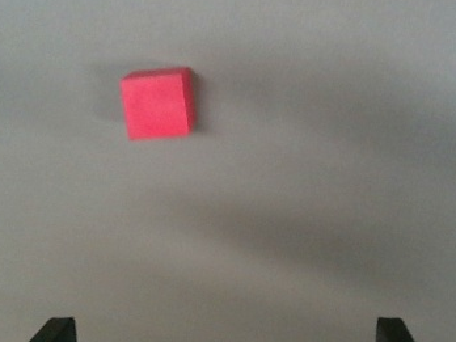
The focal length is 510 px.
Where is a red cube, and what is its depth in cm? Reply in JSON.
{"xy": [157, 97], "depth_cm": 28.0}
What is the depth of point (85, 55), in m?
0.310
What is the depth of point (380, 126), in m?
0.319
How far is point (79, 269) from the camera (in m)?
0.348
